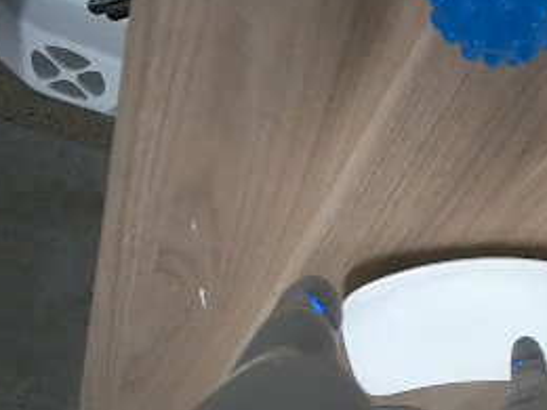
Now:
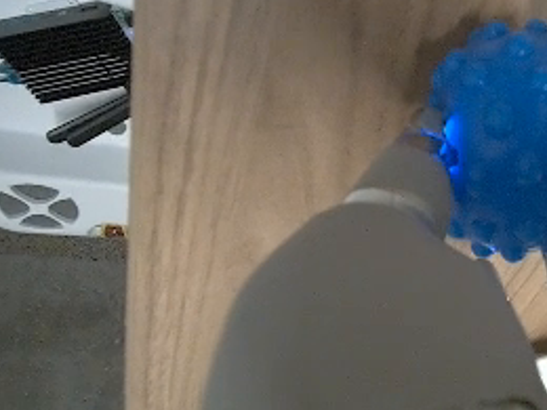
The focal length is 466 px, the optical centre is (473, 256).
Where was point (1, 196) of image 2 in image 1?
[35, 54]
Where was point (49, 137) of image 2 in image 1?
[90, 6]
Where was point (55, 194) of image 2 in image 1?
[86, 64]
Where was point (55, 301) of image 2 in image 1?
[69, 184]
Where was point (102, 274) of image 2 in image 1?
hidden
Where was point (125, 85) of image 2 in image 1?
out of view
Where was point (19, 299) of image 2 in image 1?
[36, 174]
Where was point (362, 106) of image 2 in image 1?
out of view
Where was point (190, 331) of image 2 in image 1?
[175, 112]
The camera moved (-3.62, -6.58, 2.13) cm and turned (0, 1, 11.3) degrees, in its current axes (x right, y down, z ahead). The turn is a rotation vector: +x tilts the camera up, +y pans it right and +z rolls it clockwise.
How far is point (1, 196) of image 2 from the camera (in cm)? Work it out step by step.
Match in image 1: (35, 54)
Lens distortion: small, but non-square pixels can throw off triangulation
Depth by eye ≈ 67.7 cm
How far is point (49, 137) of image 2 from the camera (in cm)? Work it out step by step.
Match in image 1: (90, 6)
Lens distortion: small, but non-square pixels can throw off triangulation
Depth by eye ≈ 65.3 cm
